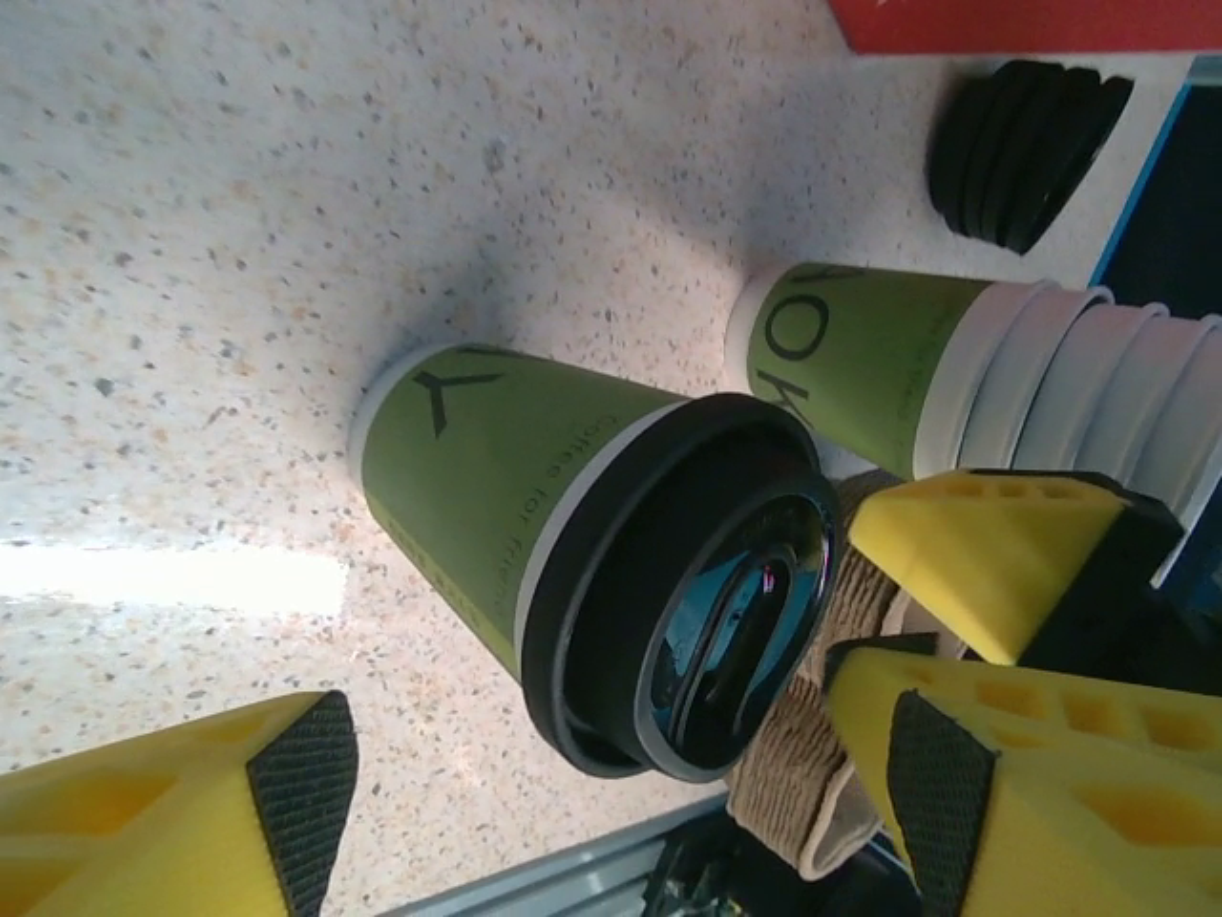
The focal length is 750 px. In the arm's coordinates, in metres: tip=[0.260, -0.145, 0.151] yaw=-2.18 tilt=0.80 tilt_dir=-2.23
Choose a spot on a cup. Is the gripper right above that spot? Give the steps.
Cup: at (506, 505)
Spot straight below the gripper: (210, 400)
Error right in the picture: about 0.028 m
Error up in the picture: about -0.007 m
Picture right, in the arm's axes = (cos(yaw), sin(yaw)) = (cos(-2.18), sin(-2.18)) = (-0.572, -0.820)
Picture up, in the arm's axes = (-sin(yaw), cos(yaw)) = (0.820, -0.572)
Move = error right * picture right + error up * picture up = 0.028 * (-0.572, -0.820) + (-0.007) * (0.820, -0.572) = (-0.022, -0.019) m
Goal = tip + move = (0.260, -0.145) + (-0.022, -0.019) = (0.238, -0.164) m
Distance to move = sqrt((-0.022)^2 + (-0.019)^2) = 0.029 m
Lined up (within 0.02 m)? 0.029 >= 0.02, so no
